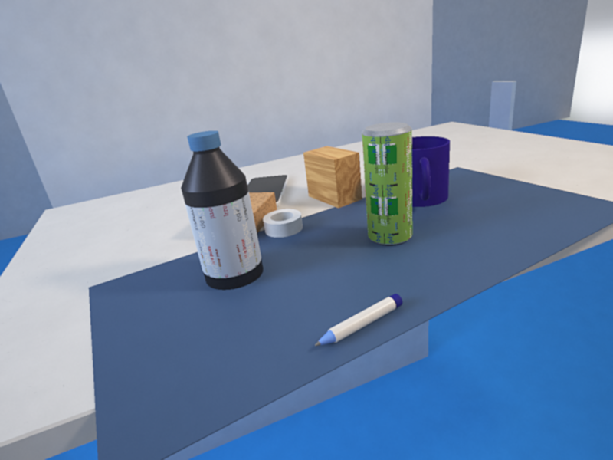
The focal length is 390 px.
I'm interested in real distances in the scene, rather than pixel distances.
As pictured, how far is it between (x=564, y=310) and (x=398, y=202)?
5.374 ft

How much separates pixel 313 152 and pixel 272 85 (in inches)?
16.48

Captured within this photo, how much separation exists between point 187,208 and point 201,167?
0.154 ft

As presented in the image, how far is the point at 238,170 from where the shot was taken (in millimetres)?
390

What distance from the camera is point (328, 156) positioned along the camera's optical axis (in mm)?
576

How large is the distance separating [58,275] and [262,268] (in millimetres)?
271

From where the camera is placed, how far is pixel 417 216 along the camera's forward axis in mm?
521

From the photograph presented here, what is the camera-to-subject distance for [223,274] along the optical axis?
0.40 m

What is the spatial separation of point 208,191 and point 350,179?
0.27 metres

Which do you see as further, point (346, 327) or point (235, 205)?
point (235, 205)

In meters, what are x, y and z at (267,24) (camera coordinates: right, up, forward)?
(-0.089, 0.471, 0.890)

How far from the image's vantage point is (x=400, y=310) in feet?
1.13

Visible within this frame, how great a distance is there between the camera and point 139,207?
704 millimetres

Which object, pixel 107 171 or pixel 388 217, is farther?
pixel 107 171

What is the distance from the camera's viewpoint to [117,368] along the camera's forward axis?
0.32 metres

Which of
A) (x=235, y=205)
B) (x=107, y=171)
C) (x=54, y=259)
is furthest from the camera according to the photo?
(x=107, y=171)

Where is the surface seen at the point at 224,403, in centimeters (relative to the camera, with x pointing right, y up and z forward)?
(-5.8, -12.2, 27.4)

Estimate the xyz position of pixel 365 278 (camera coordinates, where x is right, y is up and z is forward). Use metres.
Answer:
(0.060, -0.050, 0.398)

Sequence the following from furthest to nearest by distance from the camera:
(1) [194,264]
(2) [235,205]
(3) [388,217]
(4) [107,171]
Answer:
(4) [107,171] > (1) [194,264] > (3) [388,217] > (2) [235,205]

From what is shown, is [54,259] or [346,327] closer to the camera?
[346,327]

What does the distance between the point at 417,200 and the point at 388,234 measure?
127 mm

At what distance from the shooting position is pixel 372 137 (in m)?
0.41

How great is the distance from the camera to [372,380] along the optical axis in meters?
1.45
